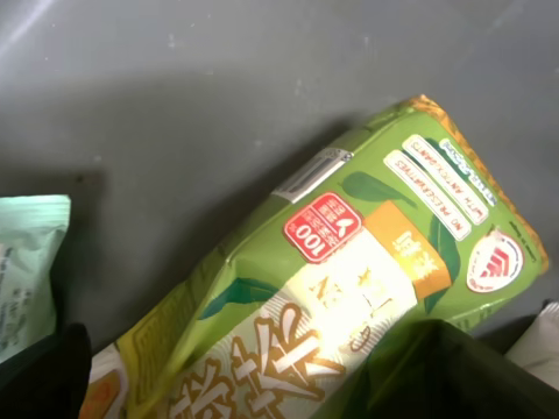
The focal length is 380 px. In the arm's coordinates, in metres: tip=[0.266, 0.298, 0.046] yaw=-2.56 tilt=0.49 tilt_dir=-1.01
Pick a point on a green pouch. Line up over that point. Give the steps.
Green pouch: at (250, 320)
Spot straight below the gripper: (248, 344)
Gap right in the image ≈ 0.000 m
Gap up in the image ≈ 0.009 m
Image right, in the arm's axes = (cos(yaw), sin(yaw)) = (cos(-2.56), sin(-2.56)) = (-0.836, -0.549)
Image up, in the arm's axes = (-sin(yaw), cos(yaw)) = (0.549, -0.836)
Move = gap right × image right + gap up × image up = 0.000 × (-0.836, -0.549) + 0.009 × (0.549, -0.836) = (0.005, -0.008) m
Goal = tip + move = (0.266, 0.298) + (0.005, -0.008) = (0.271, 0.290) m
Distance to move = √(0.005² + (-0.008)²) = 0.009 m
Lined up before moving (within 0.02 m)? 0.009 < 0.02, so yes
